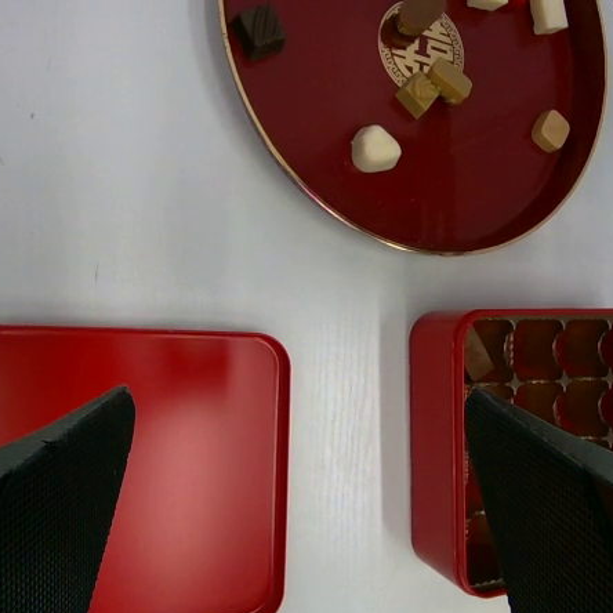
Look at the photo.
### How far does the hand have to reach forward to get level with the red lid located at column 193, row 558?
1.0 inches

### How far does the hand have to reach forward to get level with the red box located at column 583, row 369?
5.6 inches

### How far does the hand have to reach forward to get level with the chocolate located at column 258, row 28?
10.6 inches

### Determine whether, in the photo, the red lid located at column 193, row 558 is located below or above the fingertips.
below

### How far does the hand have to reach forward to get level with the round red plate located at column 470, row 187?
10.0 inches

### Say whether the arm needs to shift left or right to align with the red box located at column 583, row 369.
right

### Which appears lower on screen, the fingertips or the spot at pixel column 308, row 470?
the spot at pixel column 308, row 470

